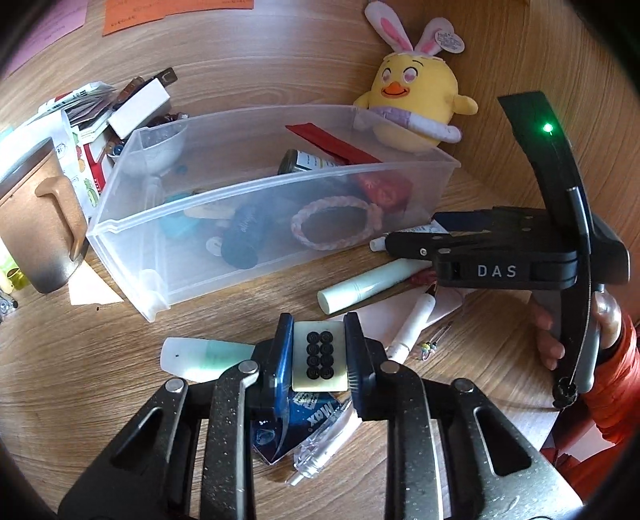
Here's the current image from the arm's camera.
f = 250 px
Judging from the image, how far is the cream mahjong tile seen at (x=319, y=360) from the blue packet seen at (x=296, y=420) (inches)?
1.4
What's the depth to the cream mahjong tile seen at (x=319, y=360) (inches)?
4.0
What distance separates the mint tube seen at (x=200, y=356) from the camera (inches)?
4.3
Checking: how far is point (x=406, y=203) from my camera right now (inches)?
7.2
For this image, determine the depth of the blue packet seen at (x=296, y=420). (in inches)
3.9
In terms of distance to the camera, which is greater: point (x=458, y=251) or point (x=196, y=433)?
point (x=458, y=251)
